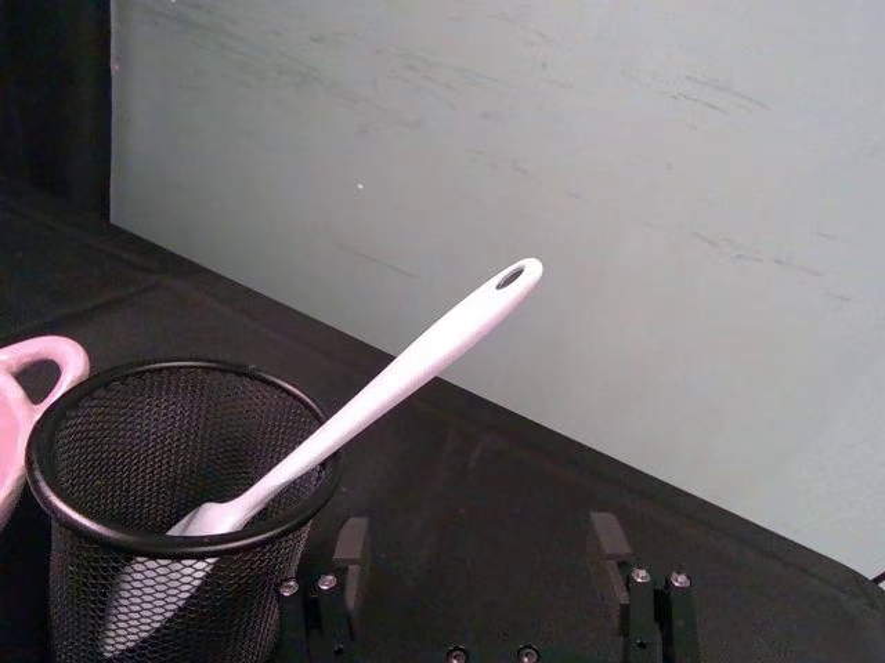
How wide does the hand have to open to take the handle at (452, 334)? (in centimetres) Number only. Answer: 1.1
How long is the handle at (452, 334) in reality? (in centimetres) Number only. Answer: 13.3
distance from camera to the handle at (452, 334)? (in centimetres) Number only. Answer: 16.8
